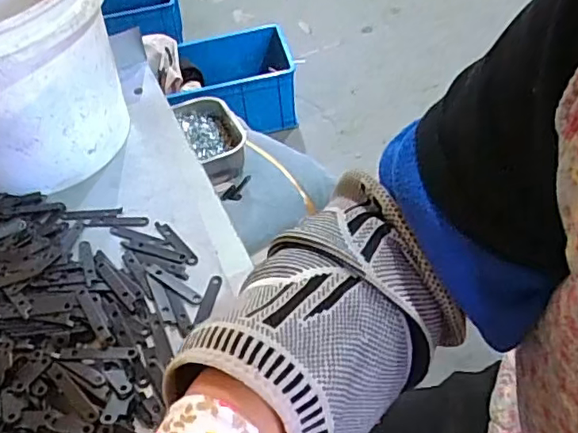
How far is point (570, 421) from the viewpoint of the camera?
272 millimetres

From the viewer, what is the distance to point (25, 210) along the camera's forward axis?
1.452 ft

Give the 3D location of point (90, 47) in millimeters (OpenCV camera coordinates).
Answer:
(-155, -133, 428)

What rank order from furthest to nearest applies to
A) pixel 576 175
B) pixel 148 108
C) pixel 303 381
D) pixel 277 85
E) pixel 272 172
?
pixel 277 85
pixel 272 172
pixel 148 108
pixel 303 381
pixel 576 175

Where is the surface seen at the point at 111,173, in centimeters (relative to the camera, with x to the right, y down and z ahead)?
(-15.7, -3.8, 48.4)

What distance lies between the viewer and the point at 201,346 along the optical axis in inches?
10.34

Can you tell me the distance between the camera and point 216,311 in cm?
37.3

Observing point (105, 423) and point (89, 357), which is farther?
point (89, 357)

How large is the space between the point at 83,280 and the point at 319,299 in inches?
7.65

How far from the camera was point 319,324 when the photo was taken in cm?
27.0

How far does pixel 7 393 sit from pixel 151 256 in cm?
13.5

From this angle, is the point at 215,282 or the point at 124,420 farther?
the point at 215,282

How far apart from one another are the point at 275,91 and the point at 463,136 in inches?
58.14

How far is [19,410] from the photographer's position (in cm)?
31.1

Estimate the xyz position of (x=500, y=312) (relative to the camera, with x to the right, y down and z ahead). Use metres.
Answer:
(0.104, 0.048, 0.303)

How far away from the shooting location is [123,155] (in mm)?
502

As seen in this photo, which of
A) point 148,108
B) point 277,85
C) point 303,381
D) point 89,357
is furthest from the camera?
point 277,85

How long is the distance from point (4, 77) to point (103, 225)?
0.436 ft

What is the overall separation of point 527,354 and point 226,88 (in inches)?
57.31

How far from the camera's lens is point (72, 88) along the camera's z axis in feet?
1.393

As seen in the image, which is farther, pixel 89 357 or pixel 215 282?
pixel 215 282

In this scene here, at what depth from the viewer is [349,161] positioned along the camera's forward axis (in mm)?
1752
